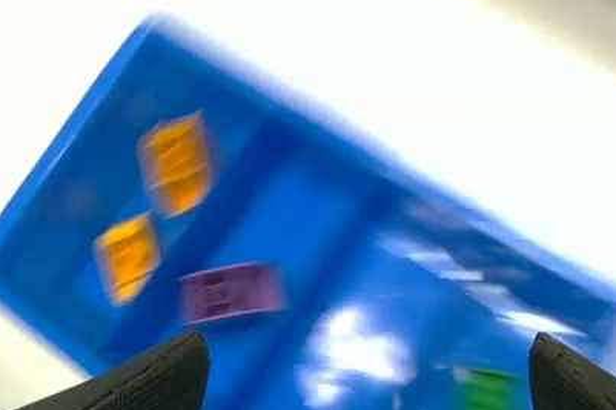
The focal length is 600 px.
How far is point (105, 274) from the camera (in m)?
0.415
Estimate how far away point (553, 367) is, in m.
0.128
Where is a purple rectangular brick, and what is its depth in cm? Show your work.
Location: (229, 292)
Endpoints: (228, 266), (236, 316)
Size in the image = sqrt((236 - 228)^2 + (316 - 266)^2) = 51 px
Actual size ≈ 3.1 cm
Depth = focal length * actual size / size in the image = 600 * 3.1 / 51 = 36.5 cm
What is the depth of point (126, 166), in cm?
40.5
